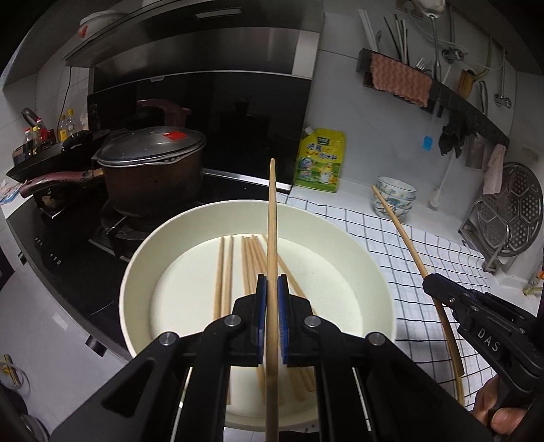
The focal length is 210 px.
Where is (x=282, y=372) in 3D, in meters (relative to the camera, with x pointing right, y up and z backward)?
(0.010, -0.140, -0.167)

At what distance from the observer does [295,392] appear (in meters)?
0.150

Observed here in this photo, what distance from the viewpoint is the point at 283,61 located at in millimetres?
367

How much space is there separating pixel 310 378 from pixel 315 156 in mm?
515

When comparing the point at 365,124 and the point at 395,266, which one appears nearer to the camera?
the point at 395,266

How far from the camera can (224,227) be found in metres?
0.307

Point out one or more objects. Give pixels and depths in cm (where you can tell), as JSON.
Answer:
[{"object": "lidded brown pot", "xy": [146, 163], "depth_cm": 22.1}, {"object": "white round bowl", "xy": [163, 231], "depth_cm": 23.2}, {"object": "wooden chopstick", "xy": [272, 211], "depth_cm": 16.5}, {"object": "yellow pouch", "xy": [320, 163], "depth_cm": 54.3}, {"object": "steamer rack", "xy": [510, 218]}]

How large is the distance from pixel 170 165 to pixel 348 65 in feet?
1.657

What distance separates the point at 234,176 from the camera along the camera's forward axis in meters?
0.559

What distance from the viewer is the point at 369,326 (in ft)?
0.675

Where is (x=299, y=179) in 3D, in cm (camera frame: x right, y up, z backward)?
(7.6, 13.5, -56.7)

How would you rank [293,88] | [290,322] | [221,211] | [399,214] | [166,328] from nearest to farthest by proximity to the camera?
[290,322] → [166,328] → [221,211] → [293,88] → [399,214]

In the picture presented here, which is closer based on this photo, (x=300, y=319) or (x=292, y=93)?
(x=300, y=319)

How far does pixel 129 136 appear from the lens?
246 mm

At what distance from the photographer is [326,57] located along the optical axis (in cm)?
39.8

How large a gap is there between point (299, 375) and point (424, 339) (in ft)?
0.713

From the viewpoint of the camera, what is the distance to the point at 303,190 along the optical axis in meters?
0.555

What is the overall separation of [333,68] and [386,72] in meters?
0.157
